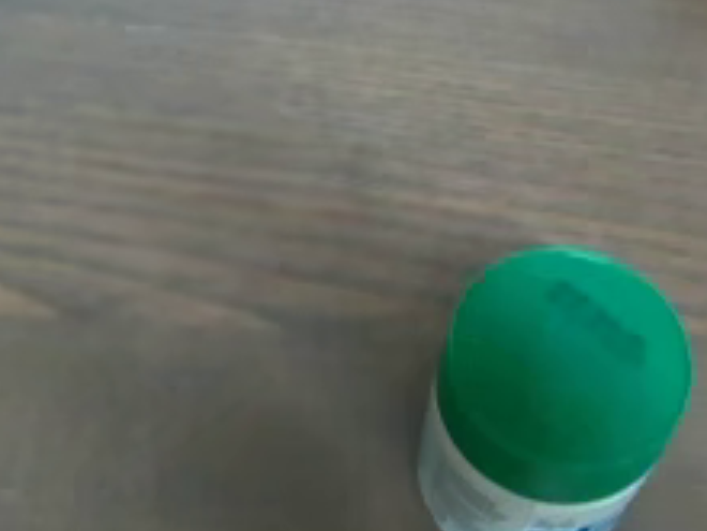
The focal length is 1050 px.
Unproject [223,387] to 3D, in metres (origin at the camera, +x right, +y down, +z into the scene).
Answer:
(-0.041, 0.040, 0.353)

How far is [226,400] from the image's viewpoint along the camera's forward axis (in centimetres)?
35.1

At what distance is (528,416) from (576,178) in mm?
170

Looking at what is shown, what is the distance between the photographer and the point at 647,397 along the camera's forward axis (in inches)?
10.28

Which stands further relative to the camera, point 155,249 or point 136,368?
point 155,249

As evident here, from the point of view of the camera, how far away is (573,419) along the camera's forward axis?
259 millimetres

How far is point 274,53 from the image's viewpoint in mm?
439

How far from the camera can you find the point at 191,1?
453mm

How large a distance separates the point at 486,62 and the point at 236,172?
0.119 metres

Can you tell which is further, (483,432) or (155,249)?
(155,249)

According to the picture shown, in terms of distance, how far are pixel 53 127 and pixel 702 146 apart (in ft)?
0.844

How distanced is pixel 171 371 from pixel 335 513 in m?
0.073

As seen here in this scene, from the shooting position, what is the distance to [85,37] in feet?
1.442

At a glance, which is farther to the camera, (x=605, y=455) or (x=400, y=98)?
(x=400, y=98)

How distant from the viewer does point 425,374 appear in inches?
14.10

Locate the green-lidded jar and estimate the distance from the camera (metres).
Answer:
[554, 407], 0.260 metres

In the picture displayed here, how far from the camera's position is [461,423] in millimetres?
268

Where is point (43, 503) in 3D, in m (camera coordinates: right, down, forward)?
(-0.092, 0.072, 0.331)
